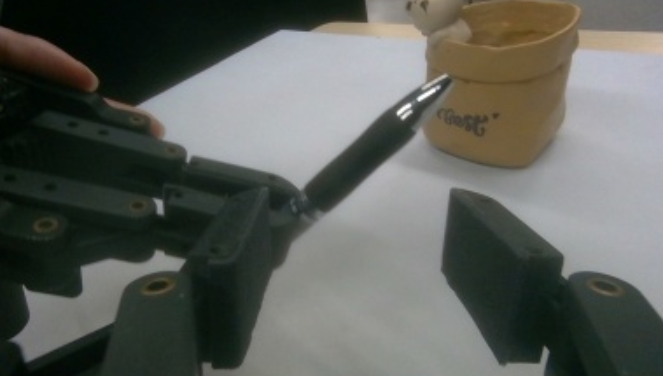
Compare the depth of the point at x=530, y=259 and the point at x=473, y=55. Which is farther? point at x=473, y=55
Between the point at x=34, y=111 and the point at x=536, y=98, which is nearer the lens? point at x=34, y=111
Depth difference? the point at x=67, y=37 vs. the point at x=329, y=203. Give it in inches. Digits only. 16.5
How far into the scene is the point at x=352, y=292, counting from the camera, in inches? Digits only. 7.4
